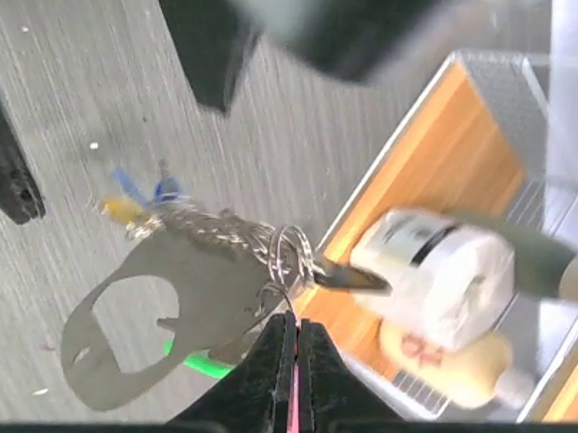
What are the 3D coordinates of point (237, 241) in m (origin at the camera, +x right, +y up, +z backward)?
(-0.018, -0.009, -0.194)

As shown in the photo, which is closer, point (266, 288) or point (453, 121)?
point (266, 288)

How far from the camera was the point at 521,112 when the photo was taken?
0.557 metres

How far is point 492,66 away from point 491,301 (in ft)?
0.703

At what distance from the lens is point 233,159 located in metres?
0.451

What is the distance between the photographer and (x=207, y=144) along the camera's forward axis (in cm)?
43.5

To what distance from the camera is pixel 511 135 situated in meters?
0.606

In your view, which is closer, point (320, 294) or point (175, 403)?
point (175, 403)

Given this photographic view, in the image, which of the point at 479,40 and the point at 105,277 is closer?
the point at 105,277

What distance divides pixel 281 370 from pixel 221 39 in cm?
9.6

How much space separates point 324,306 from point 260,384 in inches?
17.23

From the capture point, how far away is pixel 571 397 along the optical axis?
33.5 centimetres

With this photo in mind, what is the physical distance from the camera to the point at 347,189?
52.1 cm

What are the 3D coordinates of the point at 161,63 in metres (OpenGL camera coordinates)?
(-0.088, 0.106, -0.402)

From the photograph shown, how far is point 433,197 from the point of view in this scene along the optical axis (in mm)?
568

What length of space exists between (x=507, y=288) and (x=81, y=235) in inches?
14.02

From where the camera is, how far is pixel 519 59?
1.588ft

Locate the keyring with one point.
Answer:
[291, 251]
